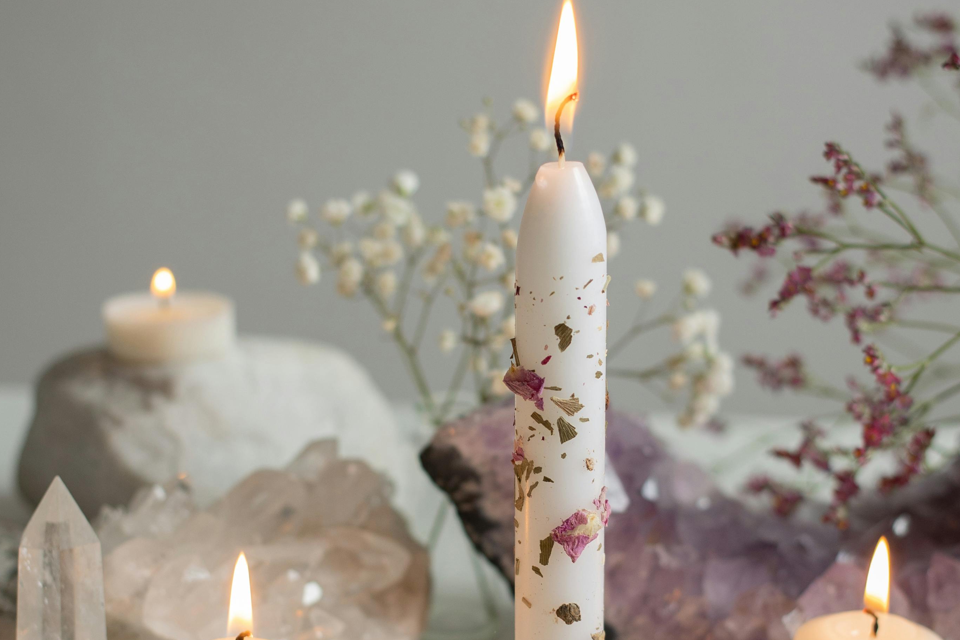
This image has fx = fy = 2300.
| depth of the white pillar candle at (558, 481) | 53.5cm |
| depth reading for the white rock at (203, 422) | 75.5cm |
| the spot at (220, 453) distance from lens | 75.5cm |
| the spot at (680, 578) range from camera | 66.4cm |
| the spot at (490, 502) range from camera | 66.4cm |
| the spot at (435, 241) depth value | 72.0cm |
